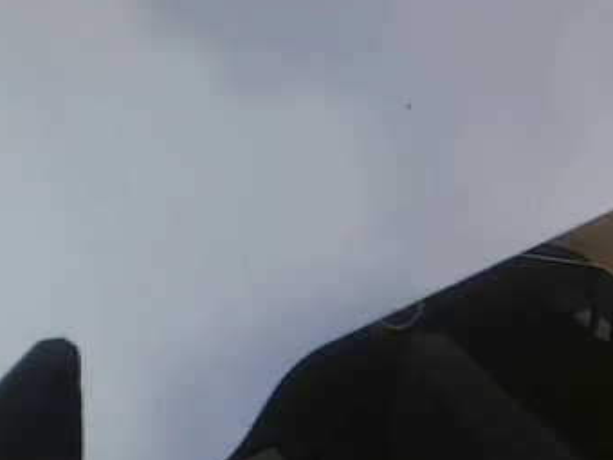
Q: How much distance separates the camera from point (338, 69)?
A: roughly 340 mm
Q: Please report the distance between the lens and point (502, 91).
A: roughly 354 mm
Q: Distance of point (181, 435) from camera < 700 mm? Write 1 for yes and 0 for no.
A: 1
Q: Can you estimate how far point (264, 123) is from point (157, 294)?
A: roughly 75 mm
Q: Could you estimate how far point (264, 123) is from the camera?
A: roughly 334 mm
